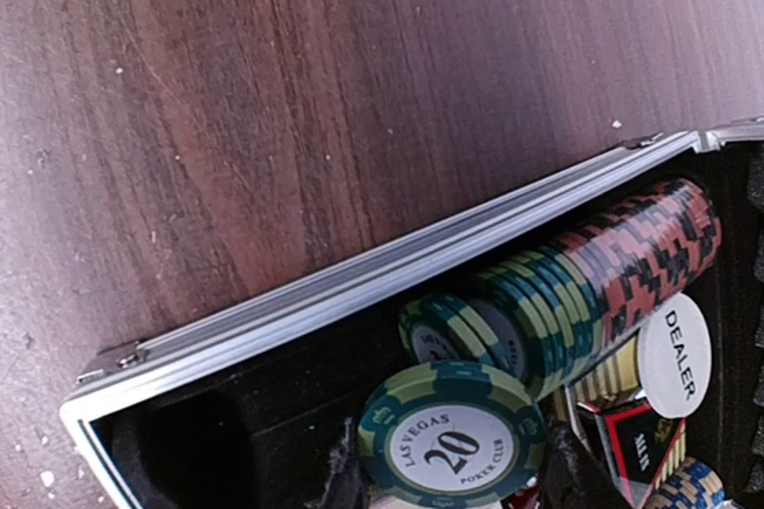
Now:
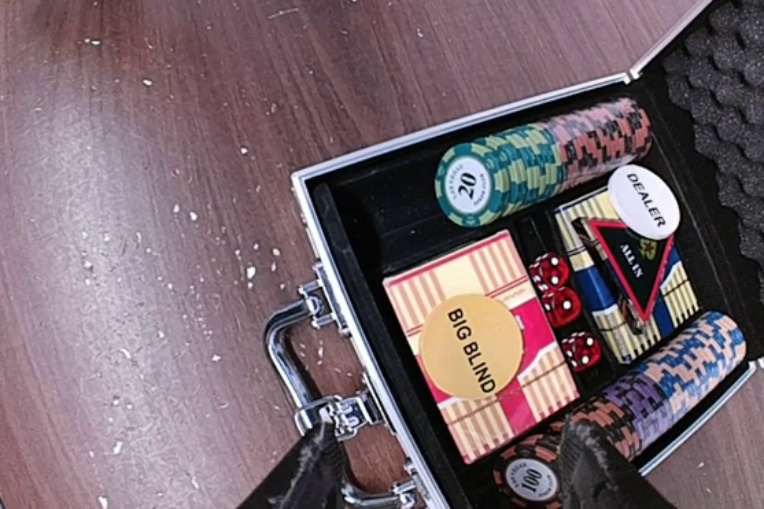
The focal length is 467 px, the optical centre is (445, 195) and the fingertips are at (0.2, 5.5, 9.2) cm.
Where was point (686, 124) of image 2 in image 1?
[754, 233]
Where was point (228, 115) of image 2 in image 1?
out of view
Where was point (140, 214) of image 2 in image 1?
out of view
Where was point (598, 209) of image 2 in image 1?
[616, 377]
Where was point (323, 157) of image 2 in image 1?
[139, 276]
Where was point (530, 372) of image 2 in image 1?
out of view
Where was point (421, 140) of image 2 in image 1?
[337, 318]
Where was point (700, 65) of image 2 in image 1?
out of view
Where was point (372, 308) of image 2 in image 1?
out of view
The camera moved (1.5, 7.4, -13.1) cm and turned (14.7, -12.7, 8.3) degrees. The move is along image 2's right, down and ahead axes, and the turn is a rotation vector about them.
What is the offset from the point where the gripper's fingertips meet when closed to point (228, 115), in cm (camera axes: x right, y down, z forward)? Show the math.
Match in image 1: out of view, so can't triangulate
Depth ≈ 22.3 cm
Right of the camera ≈ -11.4 cm
Down from the camera ≈ -4.1 cm
From the fingertips = (right, down, depth) - fingertips = (-11.4, -4.1, 22.3) - (0.2, 5.5, 9.2) = (-11.6, -9.6, 13.1) cm
Between the fingers? no
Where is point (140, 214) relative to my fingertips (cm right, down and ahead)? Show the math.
Match in image 1: out of view, so can't triangulate
Depth ≈ 19.5 cm
Right of the camera ≈ -15.0 cm
Down from the camera ≈ 0.9 cm
From the fingertips = (right, down, depth) - fingertips = (-15.0, 0.9, 19.5) - (0.2, 5.5, 9.2) = (-15.2, -4.6, 10.3) cm
Between the fingers? no
